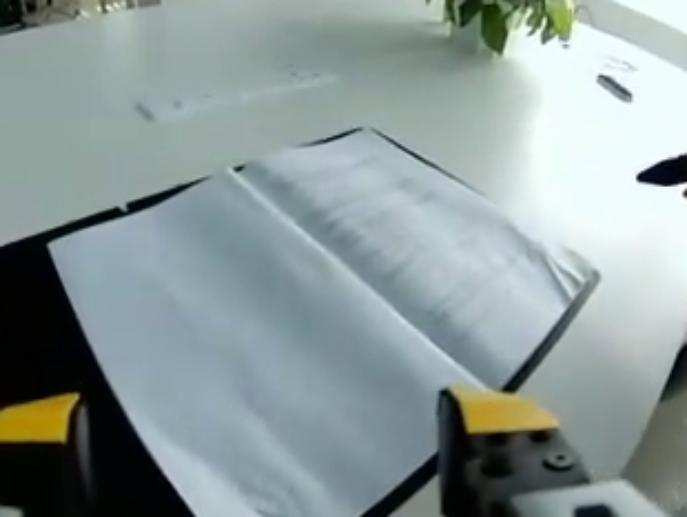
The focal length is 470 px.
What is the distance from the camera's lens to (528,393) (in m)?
0.291

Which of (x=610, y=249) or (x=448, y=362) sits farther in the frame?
(x=610, y=249)

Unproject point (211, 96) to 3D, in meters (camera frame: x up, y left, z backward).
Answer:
(0.209, 0.169, -0.562)

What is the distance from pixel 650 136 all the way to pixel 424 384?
0.729 metres

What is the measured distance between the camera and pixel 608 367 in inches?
12.33

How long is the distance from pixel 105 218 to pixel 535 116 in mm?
616

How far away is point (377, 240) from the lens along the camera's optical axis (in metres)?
0.372

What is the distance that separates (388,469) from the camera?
24.0 centimetres

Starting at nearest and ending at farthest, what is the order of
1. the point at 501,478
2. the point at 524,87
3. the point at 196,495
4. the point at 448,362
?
the point at 501,478, the point at 196,495, the point at 448,362, the point at 524,87

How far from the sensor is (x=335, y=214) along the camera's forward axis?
0.388m

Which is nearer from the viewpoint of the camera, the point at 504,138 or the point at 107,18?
the point at 504,138

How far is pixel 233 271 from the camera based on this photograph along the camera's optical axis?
1.092ft

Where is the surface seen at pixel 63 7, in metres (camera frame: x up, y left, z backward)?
(2.182, 2.442, -3.144)

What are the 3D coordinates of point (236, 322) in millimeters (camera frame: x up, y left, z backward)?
(-43, 69, -300)

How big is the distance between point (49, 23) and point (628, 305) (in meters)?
4.311

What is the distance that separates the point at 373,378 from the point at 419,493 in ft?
0.258

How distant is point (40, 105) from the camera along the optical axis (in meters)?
0.496

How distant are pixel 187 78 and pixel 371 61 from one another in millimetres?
321

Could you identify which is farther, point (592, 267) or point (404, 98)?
point (404, 98)

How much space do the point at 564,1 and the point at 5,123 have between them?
1025 mm

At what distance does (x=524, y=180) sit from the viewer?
0.503 m

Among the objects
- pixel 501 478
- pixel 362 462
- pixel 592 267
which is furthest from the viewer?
pixel 592 267

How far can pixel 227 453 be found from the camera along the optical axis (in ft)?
0.765
